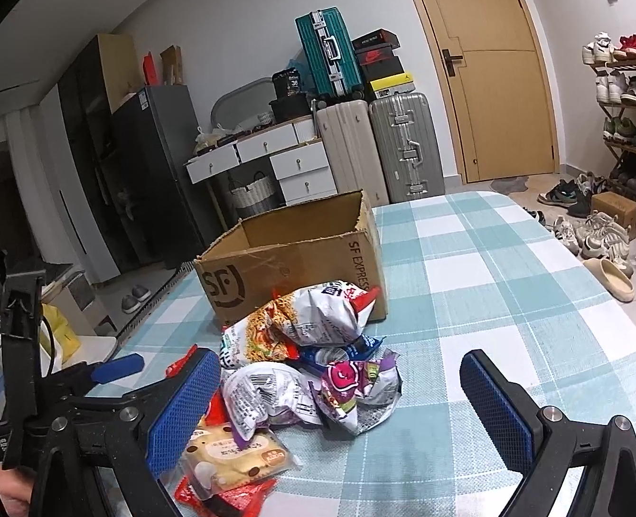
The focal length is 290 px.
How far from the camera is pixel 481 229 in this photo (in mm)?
396

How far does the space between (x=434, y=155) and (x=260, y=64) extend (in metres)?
1.473

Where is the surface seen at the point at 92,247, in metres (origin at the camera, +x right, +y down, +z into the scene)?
(-2.465, -0.151, 2.467)

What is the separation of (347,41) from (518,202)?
140.1 cm

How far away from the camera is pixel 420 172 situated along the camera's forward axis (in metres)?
1.565

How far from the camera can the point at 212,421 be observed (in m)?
0.195

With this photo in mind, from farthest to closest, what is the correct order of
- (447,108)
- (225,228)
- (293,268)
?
(225,228), (447,108), (293,268)

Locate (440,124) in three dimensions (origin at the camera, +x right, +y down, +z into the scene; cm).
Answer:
(87.3, -99.4, 183.1)

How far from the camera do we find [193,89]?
2.005 m

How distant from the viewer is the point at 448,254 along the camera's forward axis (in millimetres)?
364

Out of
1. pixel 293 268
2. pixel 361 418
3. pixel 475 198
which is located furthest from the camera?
pixel 475 198

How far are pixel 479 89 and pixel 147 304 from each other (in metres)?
2.816

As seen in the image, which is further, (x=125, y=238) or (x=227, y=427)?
(x=125, y=238)

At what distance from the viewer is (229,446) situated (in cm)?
16.6

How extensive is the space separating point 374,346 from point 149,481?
0.743 feet

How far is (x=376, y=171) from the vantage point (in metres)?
1.642

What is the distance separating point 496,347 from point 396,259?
0.678ft

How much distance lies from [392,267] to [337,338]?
0.179 metres

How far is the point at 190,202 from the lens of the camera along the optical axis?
198.3cm

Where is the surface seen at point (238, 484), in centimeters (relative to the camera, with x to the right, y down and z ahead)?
(-5.5, 14.3, 14.0)

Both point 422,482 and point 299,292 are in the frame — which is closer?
point 422,482

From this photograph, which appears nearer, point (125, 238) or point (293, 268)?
point (293, 268)

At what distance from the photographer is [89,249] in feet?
8.151
